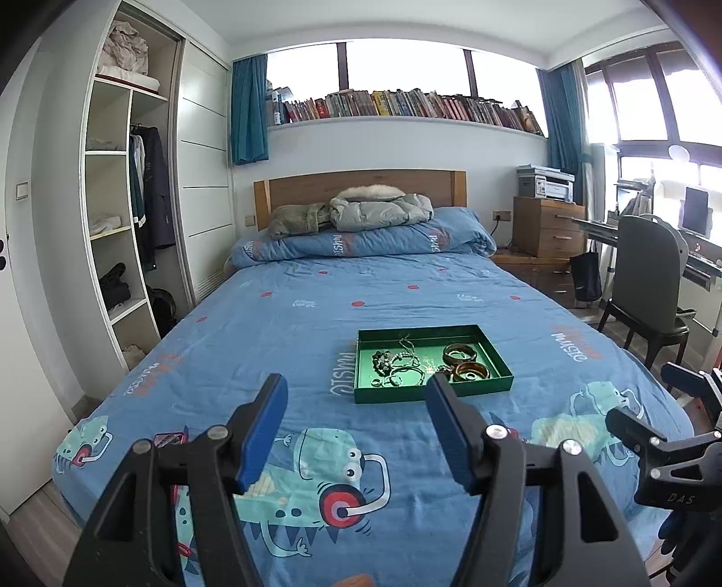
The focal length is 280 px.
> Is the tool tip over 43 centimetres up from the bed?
nope
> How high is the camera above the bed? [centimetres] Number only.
35.2
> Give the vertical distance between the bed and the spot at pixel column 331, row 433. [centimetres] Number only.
0.0
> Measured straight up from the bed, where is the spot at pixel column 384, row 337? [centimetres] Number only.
1.5
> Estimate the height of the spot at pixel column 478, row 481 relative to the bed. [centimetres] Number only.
27.8
